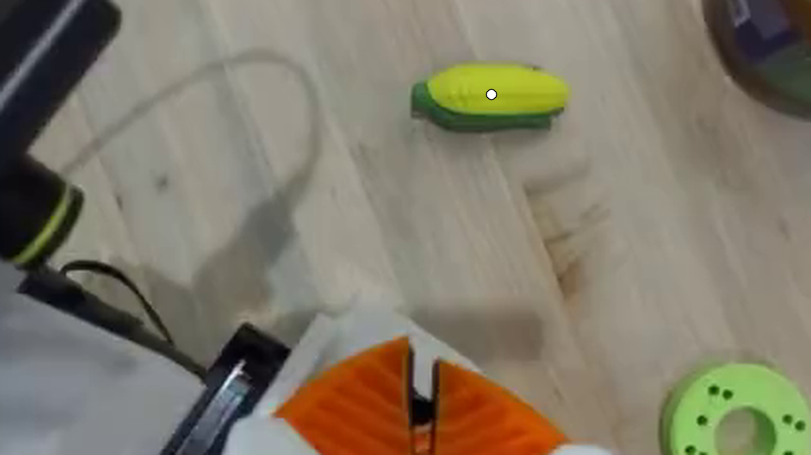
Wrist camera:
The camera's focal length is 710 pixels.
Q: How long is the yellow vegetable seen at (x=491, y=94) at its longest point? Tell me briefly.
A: Looks like 9.2 cm.
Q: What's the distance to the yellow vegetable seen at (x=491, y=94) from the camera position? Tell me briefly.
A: The depth is 39.6 cm.
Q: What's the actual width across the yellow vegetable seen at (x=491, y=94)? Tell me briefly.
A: I'd put it at 3.7 cm.
